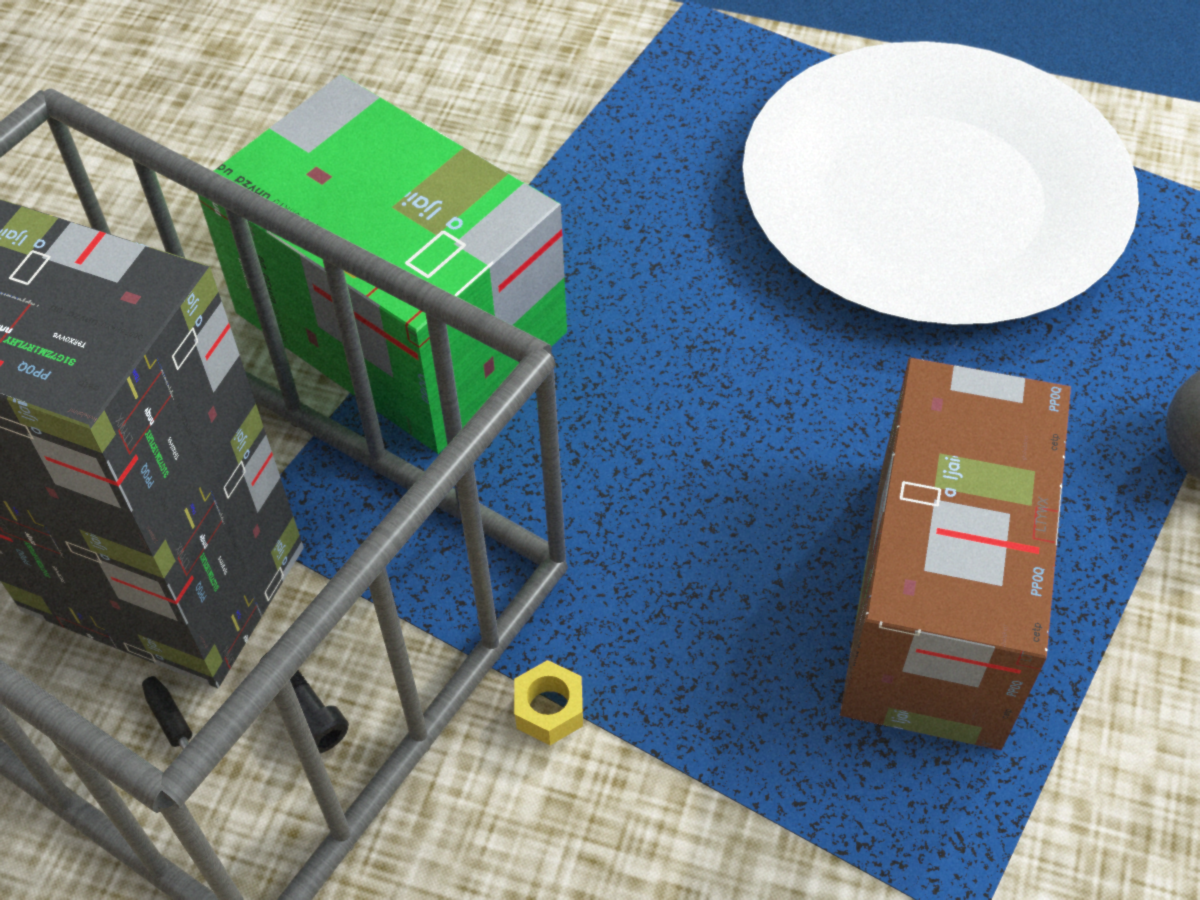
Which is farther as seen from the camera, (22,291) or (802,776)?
(802,776)

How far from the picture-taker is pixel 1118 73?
2173 mm

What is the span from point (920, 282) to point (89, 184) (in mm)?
367

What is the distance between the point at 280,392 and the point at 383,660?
136 millimetres

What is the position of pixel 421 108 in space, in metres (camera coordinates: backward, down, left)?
(-0.793, -0.176, 0.092)

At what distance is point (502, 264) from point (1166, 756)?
321 millimetres

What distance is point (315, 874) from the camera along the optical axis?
55.0 centimetres

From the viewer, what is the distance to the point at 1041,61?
2189 millimetres

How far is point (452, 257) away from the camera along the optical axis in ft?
2.030

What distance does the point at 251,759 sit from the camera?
1.933ft

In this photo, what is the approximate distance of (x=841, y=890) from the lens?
55.7cm

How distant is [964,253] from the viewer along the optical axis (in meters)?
0.724

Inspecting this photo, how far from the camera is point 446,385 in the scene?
0.567 meters

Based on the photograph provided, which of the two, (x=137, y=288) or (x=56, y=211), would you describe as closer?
(x=137, y=288)

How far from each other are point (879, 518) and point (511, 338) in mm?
160

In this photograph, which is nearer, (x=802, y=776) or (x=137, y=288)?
(x=137, y=288)

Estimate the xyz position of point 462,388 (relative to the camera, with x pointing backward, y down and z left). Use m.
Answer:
(-0.652, -0.026, 0.058)
